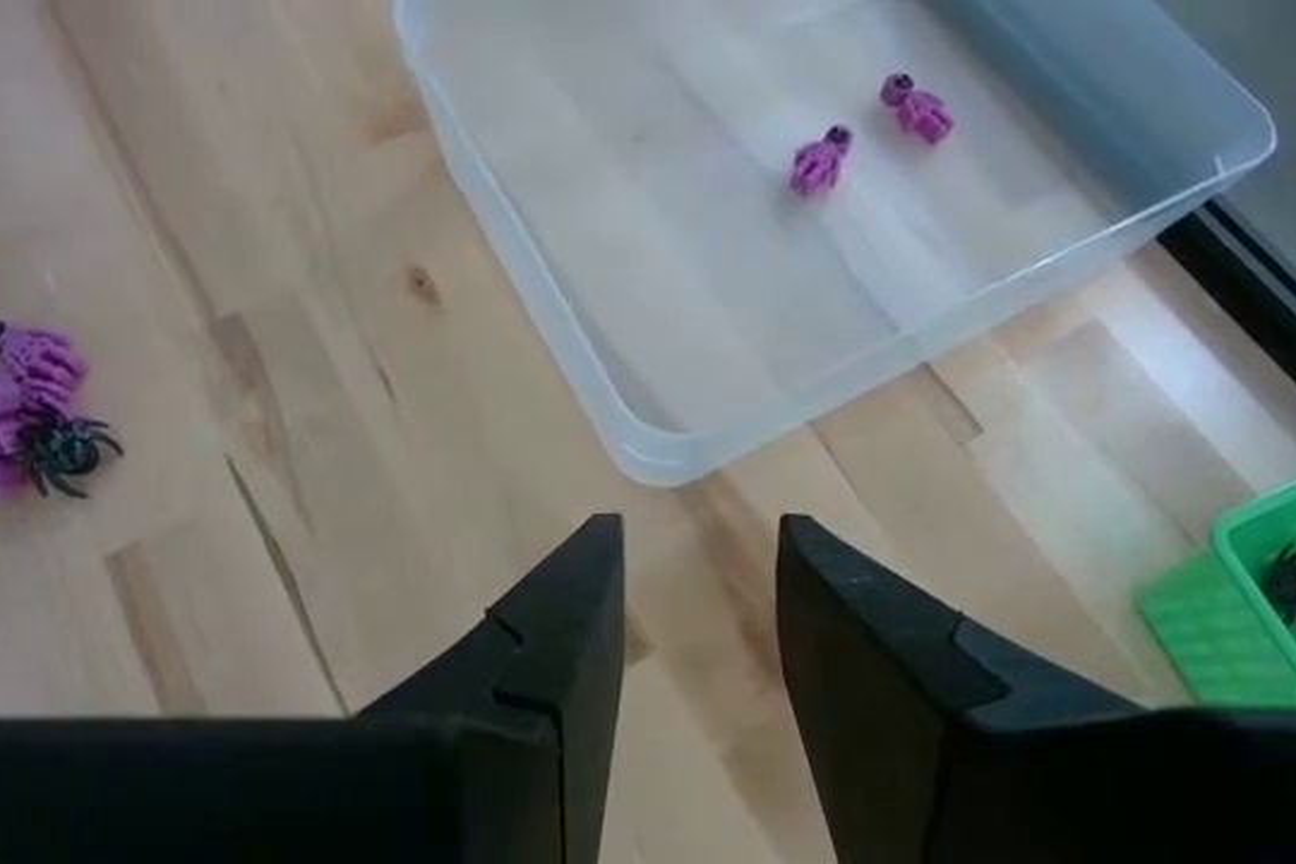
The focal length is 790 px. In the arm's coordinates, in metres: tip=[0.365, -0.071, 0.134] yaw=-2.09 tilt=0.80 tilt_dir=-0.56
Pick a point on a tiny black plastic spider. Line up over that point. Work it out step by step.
Tiny black plastic spider: at (1294, 586)
Where the gripper would land: (652, 693)
Offset right in the image ≈ 0.218 m
Offset up in the image ≈ 0.035 m
Image right, in the arm's axes = (cos(yaw), sin(yaw)) = (cos(-2.09), sin(-2.09)) = (-0.496, -0.868)
Image up, in the arm's axes = (-sin(yaw), cos(yaw)) = (0.868, -0.496)
Move = offset right × image right + offset up × image up = 0.218 × (-0.496, -0.868) + 0.035 × (0.868, -0.496) = (-0.078, -0.207) m
Goal = tip + move = (0.365, -0.071) + (-0.078, -0.207) = (0.287, -0.278) m
Distance to move = √((-0.078)² + (-0.207)²) = 0.221 m
Already lined up (within 0.02 m)? 0.221 ≥ 0.02, so no
